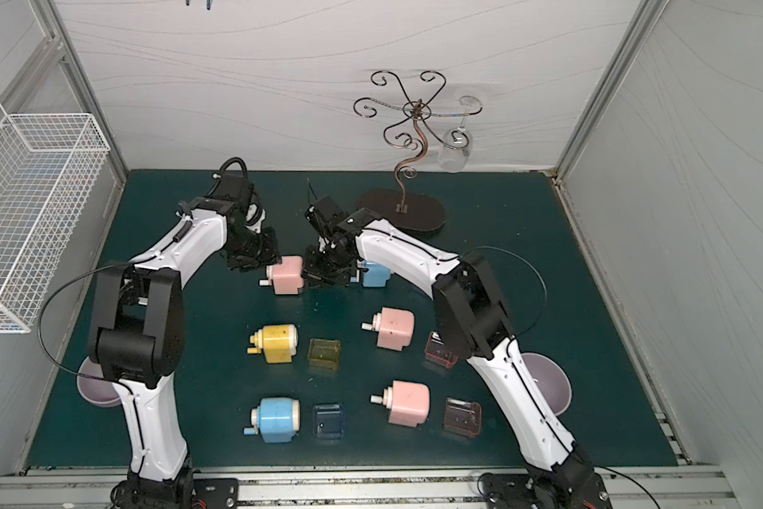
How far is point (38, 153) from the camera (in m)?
0.827
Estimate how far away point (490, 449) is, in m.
0.810
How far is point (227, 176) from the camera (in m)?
0.818
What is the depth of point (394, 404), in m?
0.785
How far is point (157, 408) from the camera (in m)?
0.572
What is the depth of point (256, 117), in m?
1.127
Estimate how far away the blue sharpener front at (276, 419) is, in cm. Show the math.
Edge pixels: (250, 419), (301, 419)
Actual size ≈ 8.4 cm
Size in the image = 301 - 250 = 51 px
Focal length ≈ 460 px
Distance from the camera = focal length × actual size / size in the image = 460 × 8.4 / 51 = 75.8 cm
